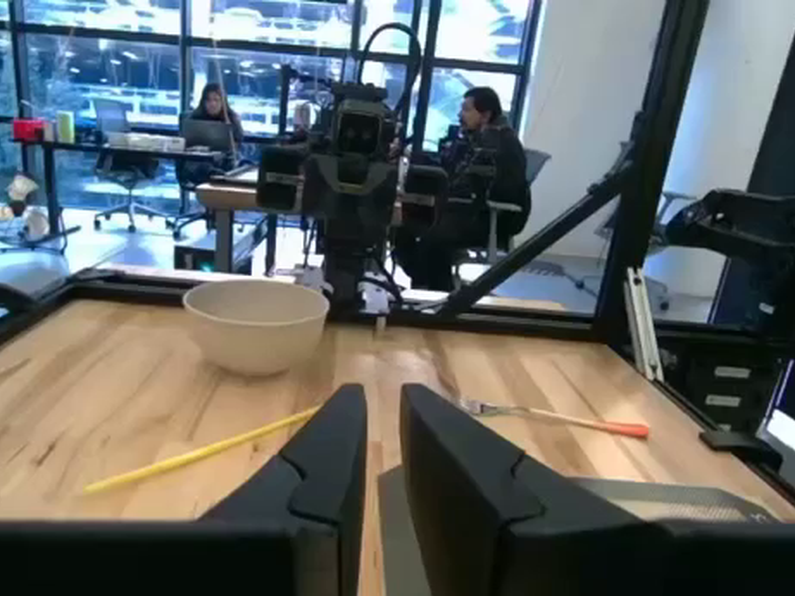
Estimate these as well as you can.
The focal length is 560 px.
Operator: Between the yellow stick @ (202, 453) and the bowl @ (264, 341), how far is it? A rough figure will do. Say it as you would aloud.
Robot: Fourteen centimetres
